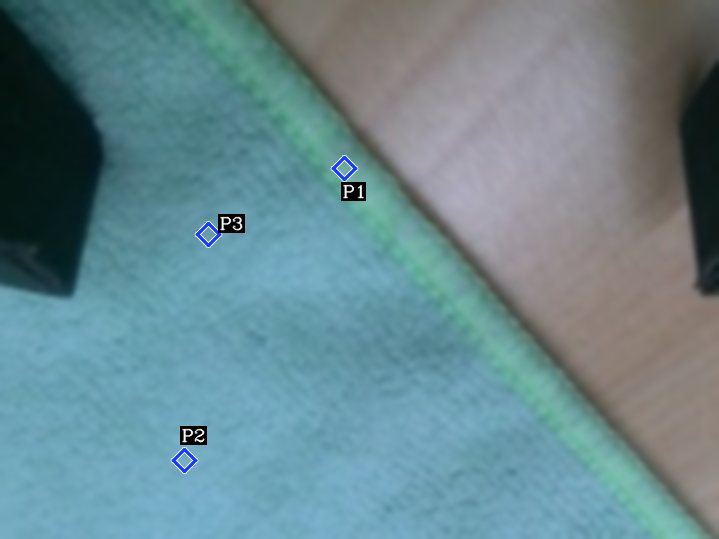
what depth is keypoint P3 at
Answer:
Depth: 9.9 centimeters.
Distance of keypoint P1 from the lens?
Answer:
Approximately 10.2 centimeters.
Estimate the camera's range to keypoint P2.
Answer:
The camera is 11.8 centimeters from keypoint P2.
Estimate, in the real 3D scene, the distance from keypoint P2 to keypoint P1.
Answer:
Around 5.3 centimeters.
